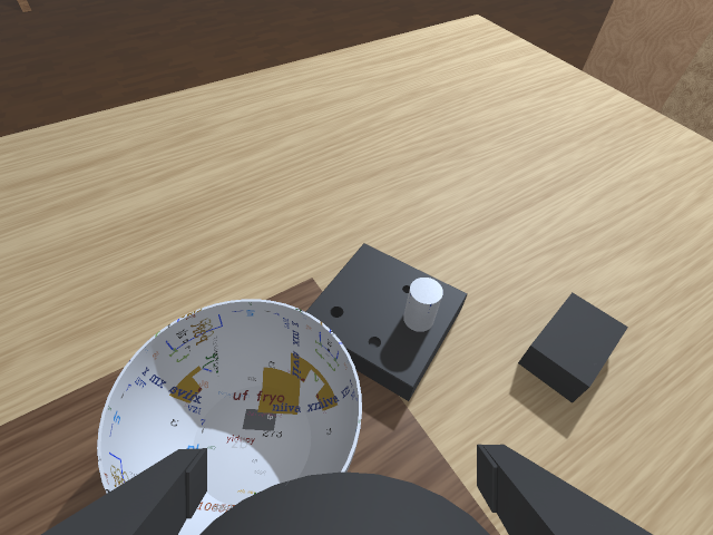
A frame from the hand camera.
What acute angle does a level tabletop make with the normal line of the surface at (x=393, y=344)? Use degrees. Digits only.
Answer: 90
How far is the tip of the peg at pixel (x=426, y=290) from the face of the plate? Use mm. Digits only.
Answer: 26
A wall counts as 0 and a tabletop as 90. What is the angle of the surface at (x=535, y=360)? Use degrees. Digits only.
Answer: 0
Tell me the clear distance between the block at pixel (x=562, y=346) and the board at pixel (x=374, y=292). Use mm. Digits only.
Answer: 41
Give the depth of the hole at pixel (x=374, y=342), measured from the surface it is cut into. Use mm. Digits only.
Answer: 3
